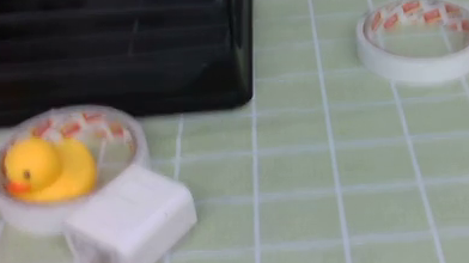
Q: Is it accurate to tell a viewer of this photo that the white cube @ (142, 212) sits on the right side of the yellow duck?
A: Yes.
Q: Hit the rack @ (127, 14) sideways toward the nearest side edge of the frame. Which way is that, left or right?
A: Left.
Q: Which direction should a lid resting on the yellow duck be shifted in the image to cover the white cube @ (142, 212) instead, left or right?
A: Right.
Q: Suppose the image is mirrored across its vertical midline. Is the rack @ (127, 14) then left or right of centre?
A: Right.
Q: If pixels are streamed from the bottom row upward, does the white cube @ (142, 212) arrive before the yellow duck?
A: Yes.
